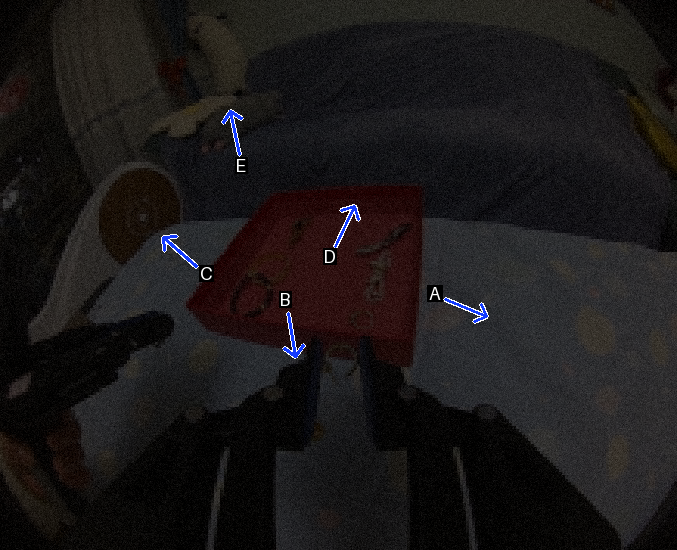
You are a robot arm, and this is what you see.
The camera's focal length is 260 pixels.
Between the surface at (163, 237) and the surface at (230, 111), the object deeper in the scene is the surface at (230, 111).
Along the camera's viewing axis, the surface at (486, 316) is 22.6 cm out.
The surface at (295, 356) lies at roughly 24.4 cm from the camera.
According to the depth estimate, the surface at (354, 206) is 38.6 cm from the camera.
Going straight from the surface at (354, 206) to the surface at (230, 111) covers 101.2 cm.
